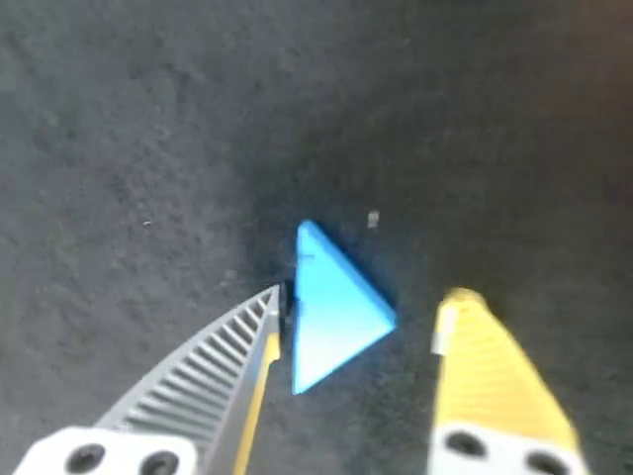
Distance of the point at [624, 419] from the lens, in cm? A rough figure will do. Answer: It's about 12 cm away.
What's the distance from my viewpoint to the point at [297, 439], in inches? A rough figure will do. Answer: 5 in from the camera.
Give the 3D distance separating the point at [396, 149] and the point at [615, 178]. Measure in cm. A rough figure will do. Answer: My estimate is 5 cm.
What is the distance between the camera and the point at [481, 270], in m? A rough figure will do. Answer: It's about 0.11 m away.
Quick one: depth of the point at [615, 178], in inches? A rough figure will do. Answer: It's 4 in away.
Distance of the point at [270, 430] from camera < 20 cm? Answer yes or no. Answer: yes
